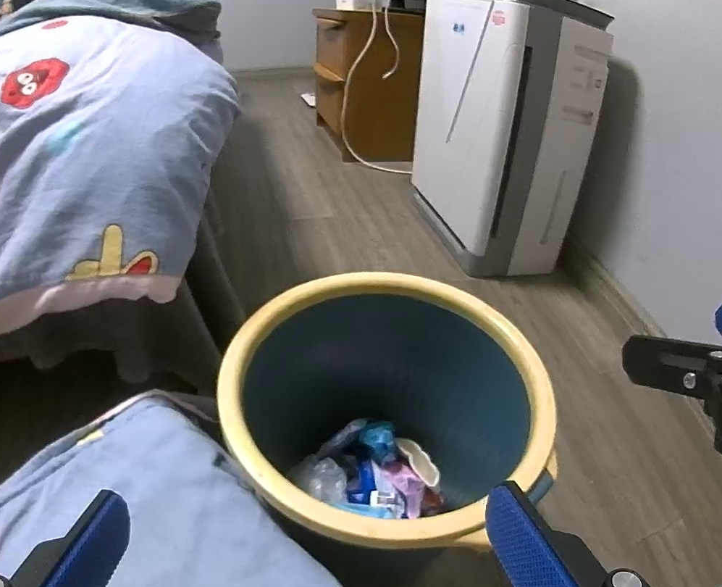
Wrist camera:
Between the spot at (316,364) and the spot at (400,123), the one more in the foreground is the spot at (316,364).
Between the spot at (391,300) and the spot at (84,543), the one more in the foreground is the spot at (84,543).
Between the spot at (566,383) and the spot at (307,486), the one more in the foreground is the spot at (307,486).
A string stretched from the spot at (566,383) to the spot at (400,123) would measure 0.951 meters.
